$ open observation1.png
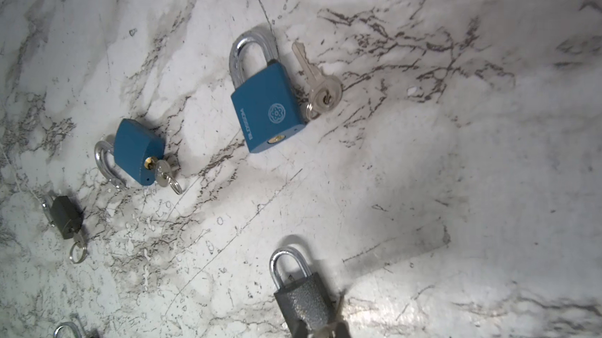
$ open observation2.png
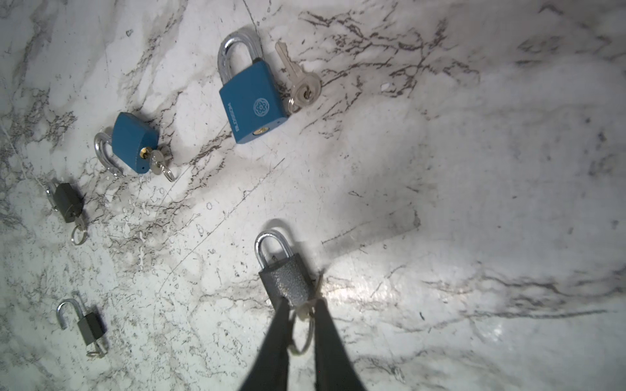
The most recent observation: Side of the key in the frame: left.
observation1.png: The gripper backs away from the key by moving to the right.
